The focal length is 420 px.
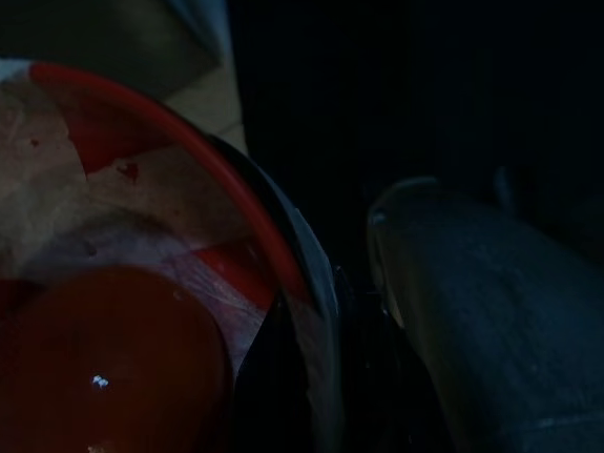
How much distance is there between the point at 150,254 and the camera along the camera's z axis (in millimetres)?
130

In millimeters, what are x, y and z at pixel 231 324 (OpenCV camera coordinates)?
(-21, 29, 125)

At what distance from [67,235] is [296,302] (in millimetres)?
94

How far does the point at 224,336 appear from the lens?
0.126 meters

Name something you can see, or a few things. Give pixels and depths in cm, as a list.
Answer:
- red-rimmed container [180, 218]: 12.0 cm

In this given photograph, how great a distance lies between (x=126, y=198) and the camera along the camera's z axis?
0.121 m

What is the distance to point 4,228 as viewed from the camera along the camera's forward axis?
0.125 metres

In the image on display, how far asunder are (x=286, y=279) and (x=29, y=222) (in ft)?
0.319

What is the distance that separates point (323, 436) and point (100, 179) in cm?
9.3

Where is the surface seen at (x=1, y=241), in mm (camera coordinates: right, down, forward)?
(-93, 5, 127)

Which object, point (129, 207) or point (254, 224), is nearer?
point (254, 224)

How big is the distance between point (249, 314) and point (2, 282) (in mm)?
81

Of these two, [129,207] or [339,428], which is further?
[129,207]

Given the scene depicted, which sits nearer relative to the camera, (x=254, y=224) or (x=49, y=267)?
(x=254, y=224)

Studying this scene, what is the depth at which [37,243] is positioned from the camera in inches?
5.13

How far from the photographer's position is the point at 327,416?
0.068 meters

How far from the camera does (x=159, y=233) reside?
4.93 inches

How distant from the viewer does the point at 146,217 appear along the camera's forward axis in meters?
0.124
